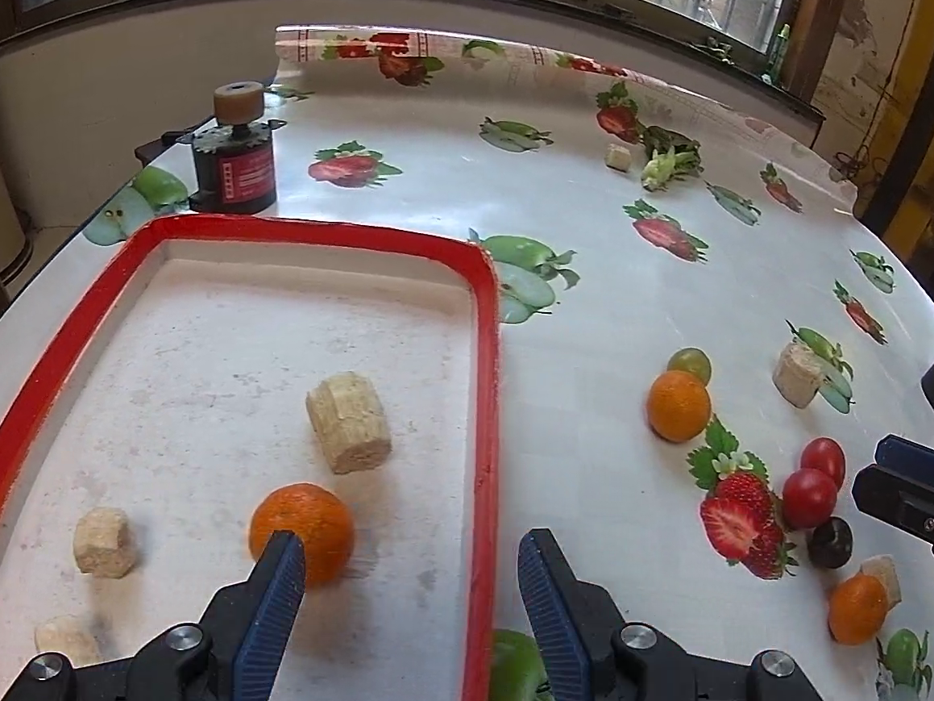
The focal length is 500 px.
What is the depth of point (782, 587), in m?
0.181
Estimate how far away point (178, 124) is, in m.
1.247
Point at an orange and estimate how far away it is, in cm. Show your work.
Location: (307, 511)
Edges: (257, 507), (350, 554)
Size in pixels = sqrt((350 - 257)**2 + (554 - 507)**2) = 104 px
Real size ~ 3.5 cm
Depth = focal length * real size / size in pixels = 500 * 3.5 / 104 = 16.8 cm
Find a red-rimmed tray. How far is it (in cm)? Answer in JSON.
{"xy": [200, 248], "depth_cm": 27.1}
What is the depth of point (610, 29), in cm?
89.6
